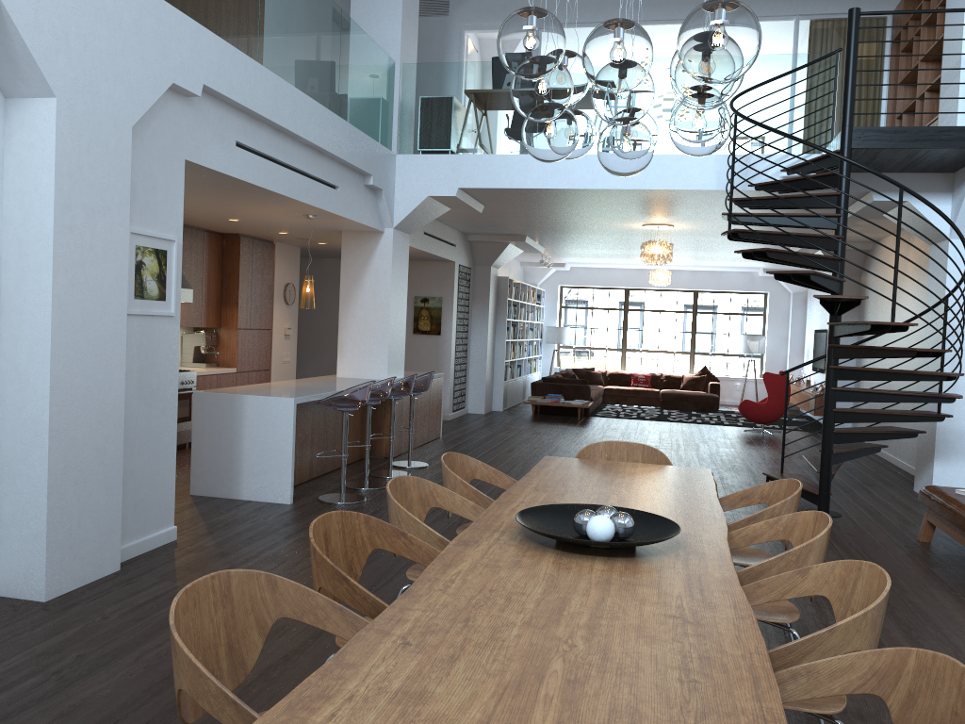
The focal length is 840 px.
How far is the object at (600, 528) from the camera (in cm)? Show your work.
Edge pixels: (586, 529), (615, 529)
Real size ≈ 10.3 cm
Size in pixels = 615 - 586 = 29 px
Distance = focal length · real size / size in pixels = 840 · 10.3 / 29 = 298.3 cm
